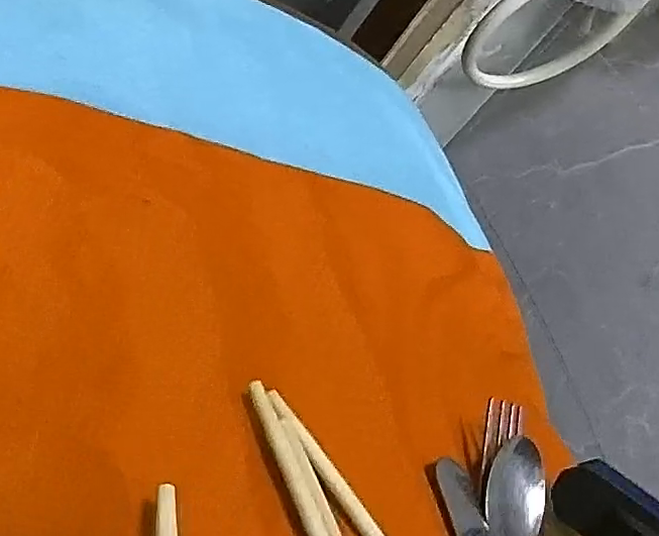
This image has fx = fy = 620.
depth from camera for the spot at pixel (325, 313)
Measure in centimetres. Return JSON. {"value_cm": 20.2}
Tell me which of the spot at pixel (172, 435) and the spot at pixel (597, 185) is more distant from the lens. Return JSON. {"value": "spot at pixel (597, 185)"}
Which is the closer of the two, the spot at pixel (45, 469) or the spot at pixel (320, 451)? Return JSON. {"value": "spot at pixel (45, 469)"}
